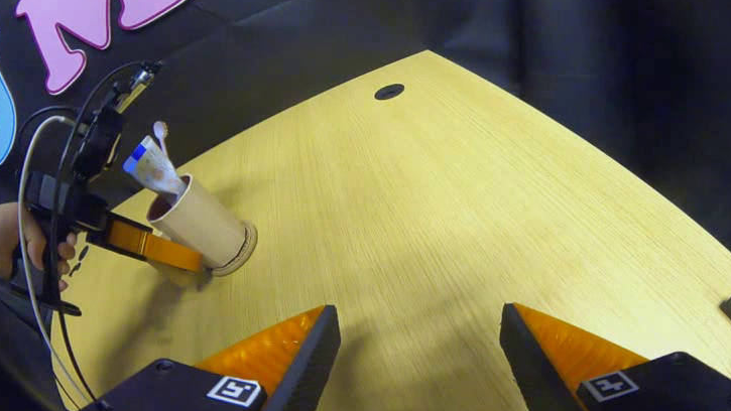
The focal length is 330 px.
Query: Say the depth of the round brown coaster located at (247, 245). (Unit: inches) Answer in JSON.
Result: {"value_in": 15.0}
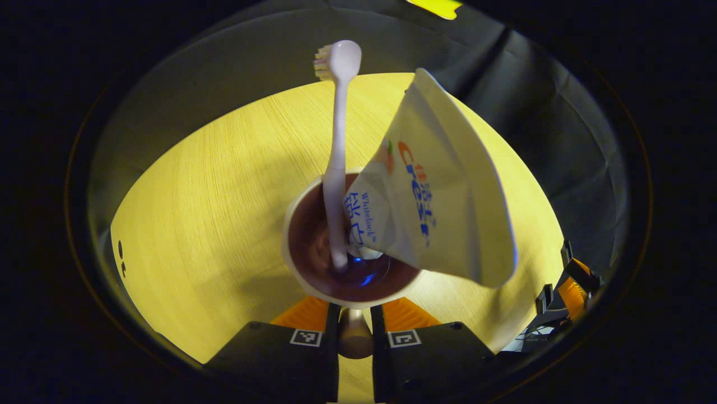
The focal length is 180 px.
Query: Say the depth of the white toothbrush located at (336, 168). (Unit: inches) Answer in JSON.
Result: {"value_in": 3.8}
